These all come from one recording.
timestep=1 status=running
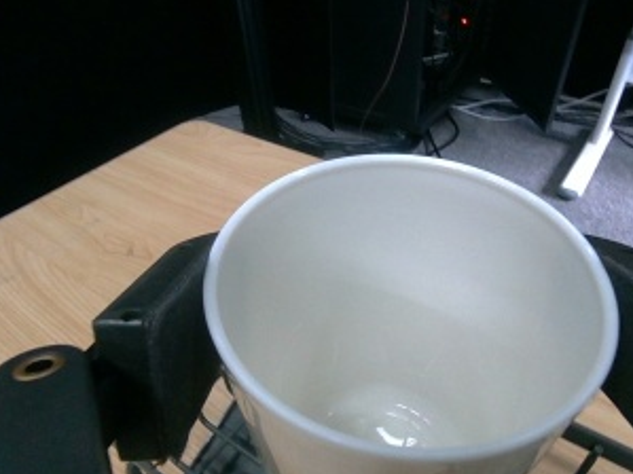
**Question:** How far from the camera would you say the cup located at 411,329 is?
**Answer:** 13.1 cm

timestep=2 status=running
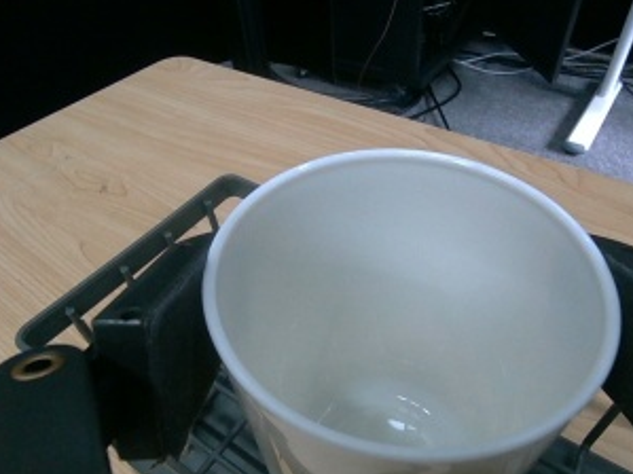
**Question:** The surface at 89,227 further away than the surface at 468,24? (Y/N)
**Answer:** N

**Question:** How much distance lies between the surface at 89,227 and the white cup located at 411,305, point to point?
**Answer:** 27.6 cm

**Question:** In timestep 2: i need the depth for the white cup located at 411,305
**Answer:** 12.7 cm

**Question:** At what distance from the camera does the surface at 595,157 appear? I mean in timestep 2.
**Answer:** 129.8 cm

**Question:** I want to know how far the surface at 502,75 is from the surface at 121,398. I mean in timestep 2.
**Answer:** 190.4 cm

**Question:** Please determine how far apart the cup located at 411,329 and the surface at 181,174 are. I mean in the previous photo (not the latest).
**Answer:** 40.2 cm

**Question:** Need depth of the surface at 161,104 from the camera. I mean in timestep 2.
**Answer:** 45.3 cm

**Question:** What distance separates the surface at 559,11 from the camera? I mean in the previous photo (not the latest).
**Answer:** 131.5 cm

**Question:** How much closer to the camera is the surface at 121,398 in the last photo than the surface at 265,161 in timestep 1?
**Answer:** 42.4 cm

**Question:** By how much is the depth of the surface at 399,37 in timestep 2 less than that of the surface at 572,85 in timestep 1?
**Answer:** 34.3 cm

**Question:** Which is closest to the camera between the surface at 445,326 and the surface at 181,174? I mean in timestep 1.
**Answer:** the surface at 445,326

